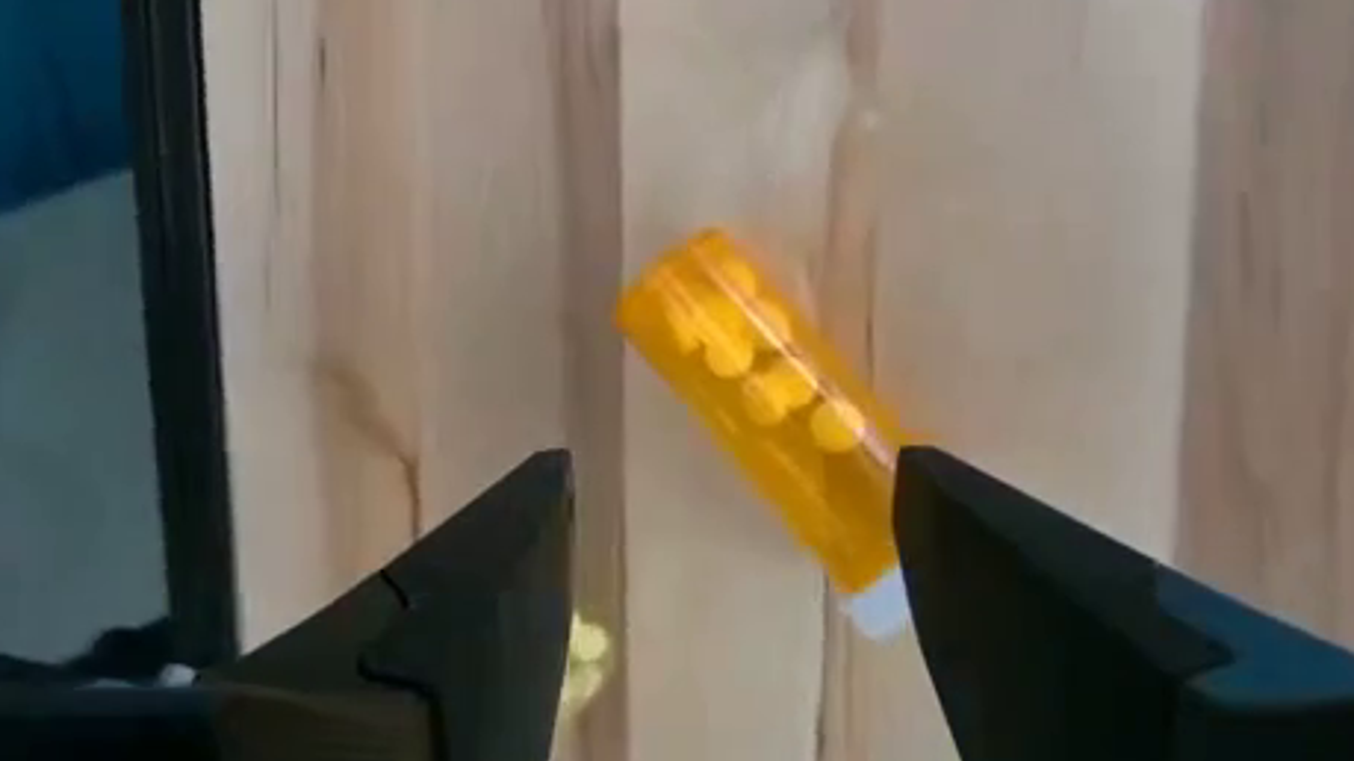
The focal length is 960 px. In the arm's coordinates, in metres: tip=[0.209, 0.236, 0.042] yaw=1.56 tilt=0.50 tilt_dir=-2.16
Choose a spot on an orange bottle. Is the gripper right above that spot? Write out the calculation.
Orange bottle: at (765, 408)
Going straight down, the gripper lands at: (832, 427)
Error right in the picture: about -0.011 m
Error up in the picture: about 0.002 m
Picture right, in the arm's axes = (cos(yaw), sin(yaw)) = (cos(1.56), sin(1.56)) = (0.011, 1.000)
Picture up, in the arm's axes = (-sin(yaw), cos(yaw)) = (-1.000, 0.011)
Move = error right * picture right + error up * picture up = -0.011 * (0.011, 1.000) + 0.002 * (-1.000, 0.011) = (-0.002, -0.011) m
Goal = tip + move = (0.209, 0.236) + (-0.002, -0.011) = (0.207, 0.225) m
Distance to move = sqrt((-0.002)^2 + (-0.011)^2) = 0.011 m
Lined up (within 0.02 m)? 0.011 < 0.02, so yes
